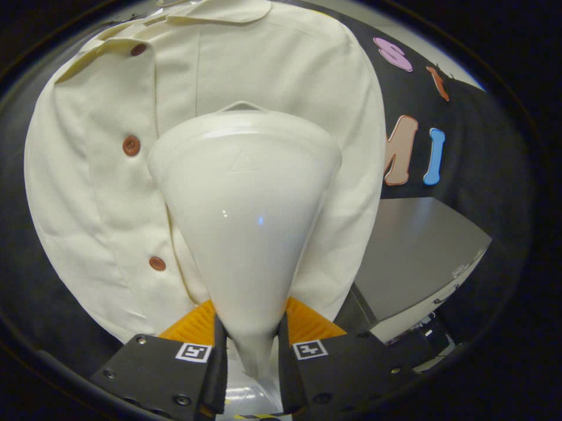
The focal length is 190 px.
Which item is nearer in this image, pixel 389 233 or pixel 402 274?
pixel 402 274

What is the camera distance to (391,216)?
0.356m

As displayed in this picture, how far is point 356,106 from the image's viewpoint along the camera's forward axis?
0.364ft

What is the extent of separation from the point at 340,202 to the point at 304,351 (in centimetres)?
10.9

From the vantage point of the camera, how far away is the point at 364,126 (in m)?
0.118

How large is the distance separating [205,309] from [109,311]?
0.577 feet

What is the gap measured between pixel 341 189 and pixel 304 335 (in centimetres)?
10.7

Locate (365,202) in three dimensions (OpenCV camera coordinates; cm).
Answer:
(6.6, -0.8, 13.9)

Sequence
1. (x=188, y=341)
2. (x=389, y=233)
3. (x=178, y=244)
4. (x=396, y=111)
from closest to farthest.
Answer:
(x=188, y=341) < (x=178, y=244) < (x=389, y=233) < (x=396, y=111)

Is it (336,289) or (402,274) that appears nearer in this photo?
(336,289)

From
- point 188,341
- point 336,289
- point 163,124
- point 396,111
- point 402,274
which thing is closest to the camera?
point 188,341

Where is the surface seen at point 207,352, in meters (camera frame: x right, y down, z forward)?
(-0.028, 0.069, 0.054)

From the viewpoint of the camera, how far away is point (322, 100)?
0.346 ft

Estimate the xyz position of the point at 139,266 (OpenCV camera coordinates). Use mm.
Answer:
(-114, 53, 119)

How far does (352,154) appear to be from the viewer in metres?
0.123

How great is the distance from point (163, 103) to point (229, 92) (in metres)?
0.043

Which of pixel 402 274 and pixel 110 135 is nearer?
pixel 110 135

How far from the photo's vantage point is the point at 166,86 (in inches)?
3.15

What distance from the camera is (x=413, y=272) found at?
0.203m

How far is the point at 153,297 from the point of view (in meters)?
0.131

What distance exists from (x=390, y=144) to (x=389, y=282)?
0.541 metres

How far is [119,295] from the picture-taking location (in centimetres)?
12.7

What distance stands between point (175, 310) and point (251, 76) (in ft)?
0.749
